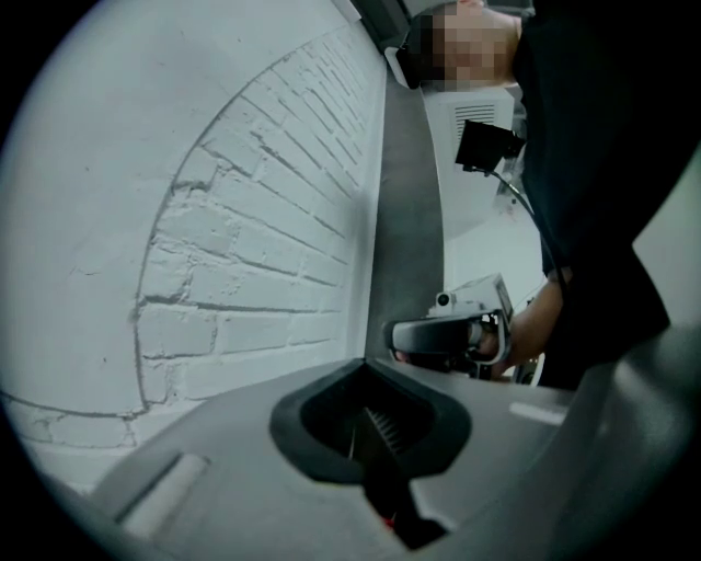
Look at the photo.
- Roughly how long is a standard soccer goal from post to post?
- About 7.3 metres (24 feet).
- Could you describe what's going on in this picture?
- A person in dark clothing stands on the right, holding a device in a room with pale walls, and their face is pixelated. The view is through a round fisheye lens and appears turned on its side. Part of a grey device with a dark opening fills the bottom of the view.
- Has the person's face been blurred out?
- Yes, it's pixelated.
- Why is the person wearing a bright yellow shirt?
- The shirt is black, not yellow.
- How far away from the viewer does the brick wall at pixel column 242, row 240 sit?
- 19.7 cm
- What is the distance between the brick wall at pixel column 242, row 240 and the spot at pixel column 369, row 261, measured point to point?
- 33.3 cm
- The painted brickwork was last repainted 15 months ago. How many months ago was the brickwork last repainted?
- It was last repainted 15 months ago.
